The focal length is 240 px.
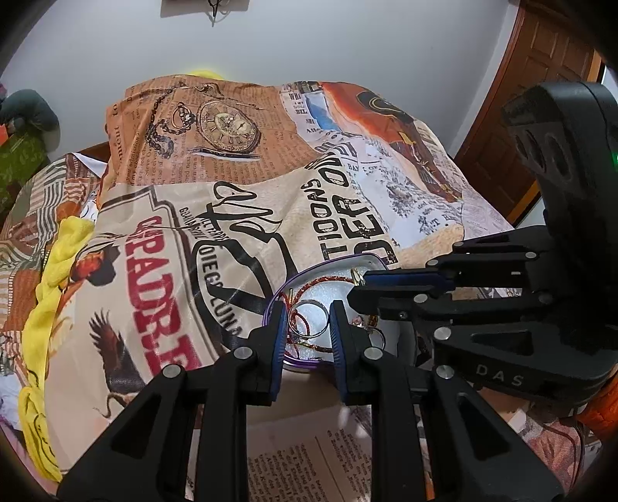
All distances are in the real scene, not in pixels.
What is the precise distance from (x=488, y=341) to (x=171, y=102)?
471 millimetres

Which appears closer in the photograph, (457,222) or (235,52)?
(457,222)

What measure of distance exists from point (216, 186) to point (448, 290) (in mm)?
315

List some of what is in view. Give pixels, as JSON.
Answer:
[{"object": "purple-rimmed tray", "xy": [276, 299]}, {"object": "wall fixture", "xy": [213, 2]}, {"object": "small trinkets", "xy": [367, 320]}]

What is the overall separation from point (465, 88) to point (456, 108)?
0.690ft

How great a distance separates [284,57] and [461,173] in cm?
103.5

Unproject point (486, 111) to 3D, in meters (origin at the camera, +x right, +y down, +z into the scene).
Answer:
(1.462, -1.137, 1.307)

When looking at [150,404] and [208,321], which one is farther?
[208,321]

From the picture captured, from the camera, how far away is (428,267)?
0.418 feet

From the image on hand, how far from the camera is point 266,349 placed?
0.083m

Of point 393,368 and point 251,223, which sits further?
point 251,223

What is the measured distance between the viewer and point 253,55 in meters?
0.855

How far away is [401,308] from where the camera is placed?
111 millimetres

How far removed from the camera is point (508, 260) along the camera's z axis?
0.095 metres

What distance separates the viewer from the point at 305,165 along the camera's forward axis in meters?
0.366

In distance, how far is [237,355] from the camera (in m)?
0.076

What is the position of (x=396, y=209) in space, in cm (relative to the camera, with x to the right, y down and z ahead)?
(9.9, -4.4, 25.4)

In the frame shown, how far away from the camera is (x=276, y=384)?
7.2 centimetres
